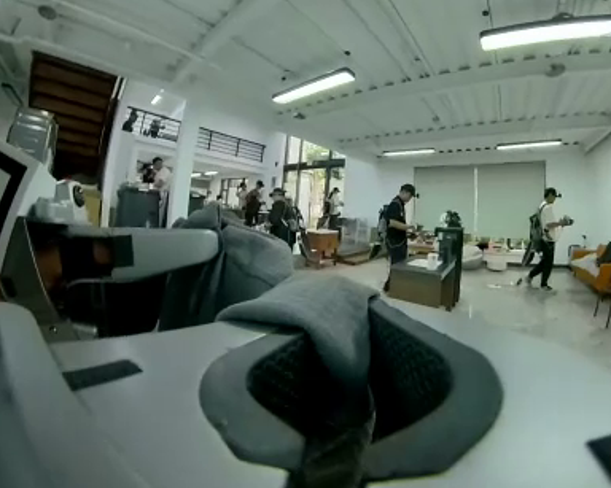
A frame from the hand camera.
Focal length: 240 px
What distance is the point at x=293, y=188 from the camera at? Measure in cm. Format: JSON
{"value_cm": 474.3}

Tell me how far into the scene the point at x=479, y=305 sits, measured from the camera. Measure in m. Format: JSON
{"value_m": 2.742}

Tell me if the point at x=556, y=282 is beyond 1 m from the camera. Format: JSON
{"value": true}

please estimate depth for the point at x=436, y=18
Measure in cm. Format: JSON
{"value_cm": 123.3}

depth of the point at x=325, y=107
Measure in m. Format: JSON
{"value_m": 3.316}

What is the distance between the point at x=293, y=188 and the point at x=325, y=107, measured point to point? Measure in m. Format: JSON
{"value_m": 1.814}

